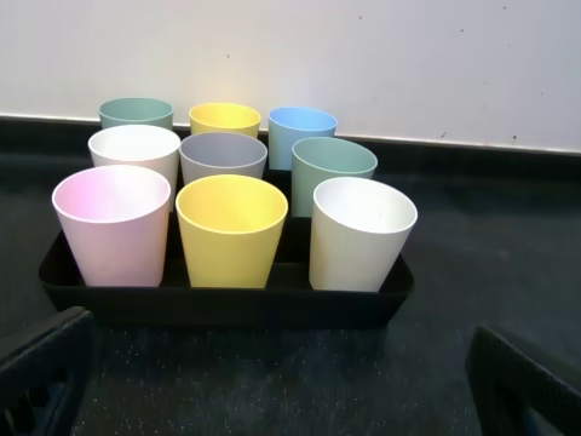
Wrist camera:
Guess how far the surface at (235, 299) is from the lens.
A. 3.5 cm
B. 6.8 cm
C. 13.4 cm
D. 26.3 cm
D.
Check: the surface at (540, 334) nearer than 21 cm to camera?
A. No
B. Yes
A.
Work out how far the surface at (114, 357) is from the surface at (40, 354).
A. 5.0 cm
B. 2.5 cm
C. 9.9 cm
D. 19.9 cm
D.
